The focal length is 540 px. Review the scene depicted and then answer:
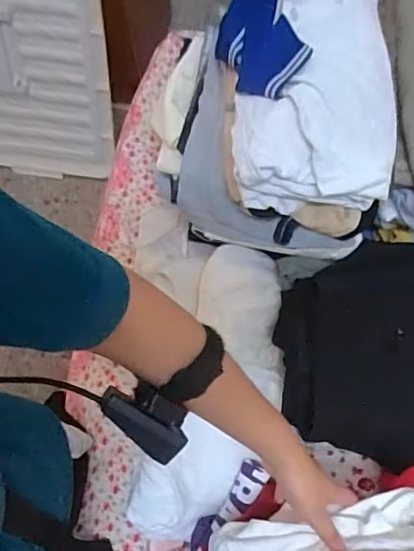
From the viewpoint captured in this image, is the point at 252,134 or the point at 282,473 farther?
the point at 252,134

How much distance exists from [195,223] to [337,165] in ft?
0.71

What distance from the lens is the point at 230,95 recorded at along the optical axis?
650mm

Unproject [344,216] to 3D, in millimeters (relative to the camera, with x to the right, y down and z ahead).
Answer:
(158, -66, 624)

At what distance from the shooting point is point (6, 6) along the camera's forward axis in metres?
1.34

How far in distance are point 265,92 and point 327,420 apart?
0.39 meters

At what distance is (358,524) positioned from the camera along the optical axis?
1.653 ft

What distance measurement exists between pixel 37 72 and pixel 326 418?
1174 mm

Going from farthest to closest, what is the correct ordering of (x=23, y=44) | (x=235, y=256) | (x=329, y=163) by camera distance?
(x=23, y=44), (x=235, y=256), (x=329, y=163)

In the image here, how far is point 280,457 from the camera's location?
1.518 ft

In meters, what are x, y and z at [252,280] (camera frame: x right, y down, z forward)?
(0.061, 0.009, 0.724)

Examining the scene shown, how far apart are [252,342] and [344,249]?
0.17 meters

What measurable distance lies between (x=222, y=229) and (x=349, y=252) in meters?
0.16

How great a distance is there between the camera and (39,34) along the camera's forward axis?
1.37 meters

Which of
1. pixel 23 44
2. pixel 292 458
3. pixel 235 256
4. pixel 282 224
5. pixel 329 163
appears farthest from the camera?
pixel 23 44

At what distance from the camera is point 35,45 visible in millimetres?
1396

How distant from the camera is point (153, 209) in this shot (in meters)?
0.85

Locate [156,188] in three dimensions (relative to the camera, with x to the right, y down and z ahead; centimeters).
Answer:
(-7.6, -13.1, 87.4)

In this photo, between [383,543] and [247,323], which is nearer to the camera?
[383,543]

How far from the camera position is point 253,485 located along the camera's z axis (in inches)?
24.37

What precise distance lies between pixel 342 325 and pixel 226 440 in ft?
0.67

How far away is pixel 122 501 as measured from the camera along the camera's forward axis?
653 mm

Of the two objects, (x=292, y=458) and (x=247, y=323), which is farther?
(x=247, y=323)
